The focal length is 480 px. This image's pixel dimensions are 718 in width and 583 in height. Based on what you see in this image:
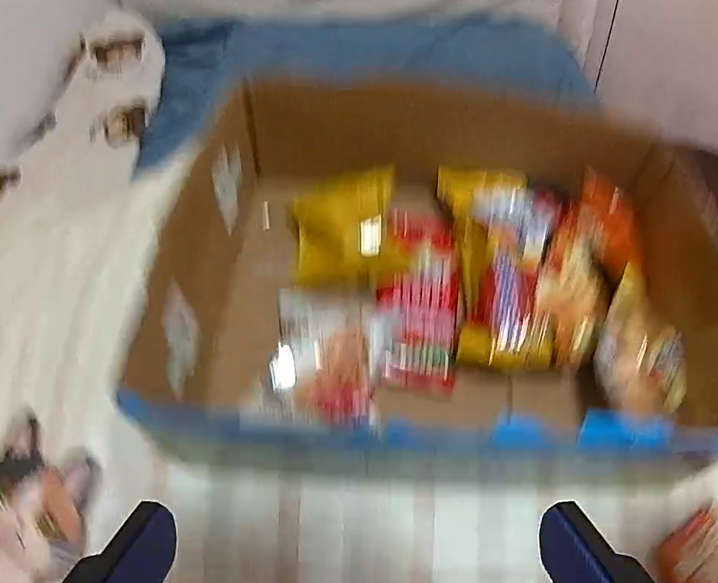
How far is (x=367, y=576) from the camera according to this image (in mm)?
235

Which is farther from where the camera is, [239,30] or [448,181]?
[239,30]

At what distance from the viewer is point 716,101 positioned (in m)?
1.671

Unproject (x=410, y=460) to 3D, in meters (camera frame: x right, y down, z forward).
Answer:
(0.024, 0.079, 0.211)

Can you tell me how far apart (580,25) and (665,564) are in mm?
1925

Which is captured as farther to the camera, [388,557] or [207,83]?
[207,83]

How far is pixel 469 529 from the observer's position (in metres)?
0.247

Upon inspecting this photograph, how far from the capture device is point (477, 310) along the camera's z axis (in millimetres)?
304

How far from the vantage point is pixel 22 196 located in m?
0.880

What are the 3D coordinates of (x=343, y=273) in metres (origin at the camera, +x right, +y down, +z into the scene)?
(-0.010, -0.013, 0.326)

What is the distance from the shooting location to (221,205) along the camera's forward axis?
309 millimetres

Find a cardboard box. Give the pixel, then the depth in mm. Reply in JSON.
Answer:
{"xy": [708, 322], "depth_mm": 246}

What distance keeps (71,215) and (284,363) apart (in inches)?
11.13

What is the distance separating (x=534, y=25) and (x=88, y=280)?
1.738m

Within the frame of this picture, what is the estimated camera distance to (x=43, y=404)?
0.278m

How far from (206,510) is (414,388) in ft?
0.489

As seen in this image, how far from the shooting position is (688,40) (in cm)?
148.1

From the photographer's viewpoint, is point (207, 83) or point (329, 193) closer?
point (329, 193)
